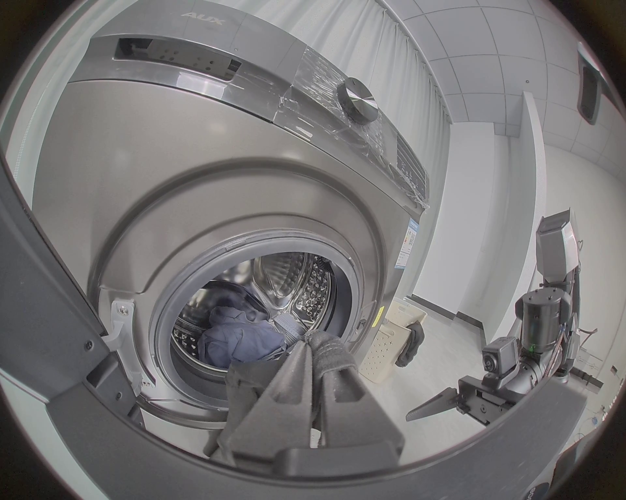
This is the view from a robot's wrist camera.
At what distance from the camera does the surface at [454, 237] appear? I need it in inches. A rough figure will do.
72
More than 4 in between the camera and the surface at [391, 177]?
Yep.
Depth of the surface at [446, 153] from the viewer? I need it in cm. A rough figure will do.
179
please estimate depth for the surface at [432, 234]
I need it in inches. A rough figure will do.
80
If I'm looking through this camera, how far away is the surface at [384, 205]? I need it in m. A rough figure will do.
0.25
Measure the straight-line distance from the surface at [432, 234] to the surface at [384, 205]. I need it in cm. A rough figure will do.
235
